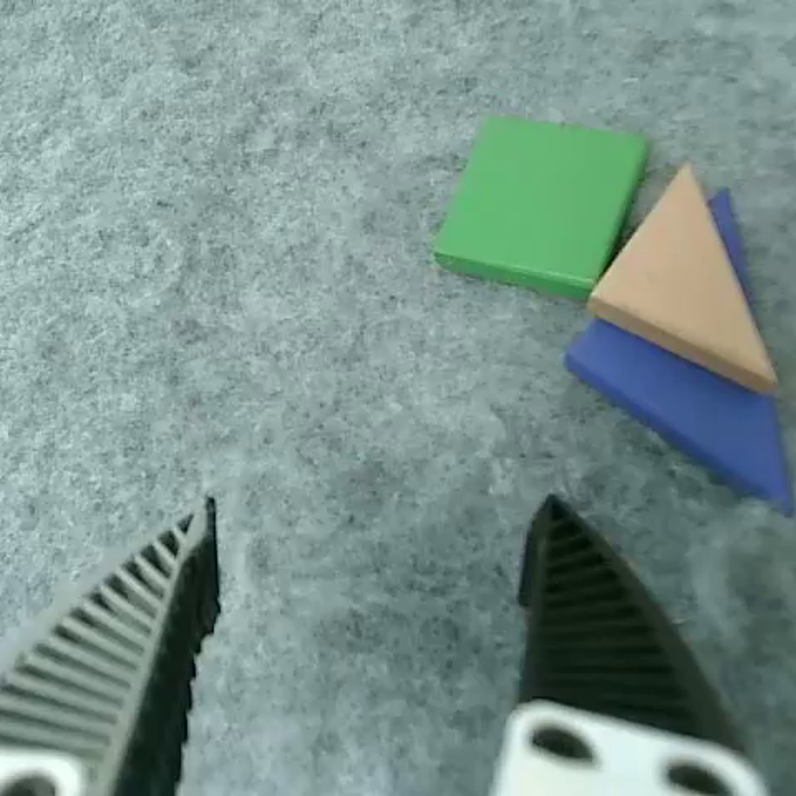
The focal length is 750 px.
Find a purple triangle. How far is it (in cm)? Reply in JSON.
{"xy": [718, 422], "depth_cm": 13.9}
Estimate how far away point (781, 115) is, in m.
0.164
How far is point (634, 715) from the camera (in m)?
0.076
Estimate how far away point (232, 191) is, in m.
0.198
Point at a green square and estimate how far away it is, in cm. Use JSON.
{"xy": [538, 208], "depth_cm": 16.3}
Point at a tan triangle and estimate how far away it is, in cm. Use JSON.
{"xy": [670, 291], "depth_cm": 14.2}
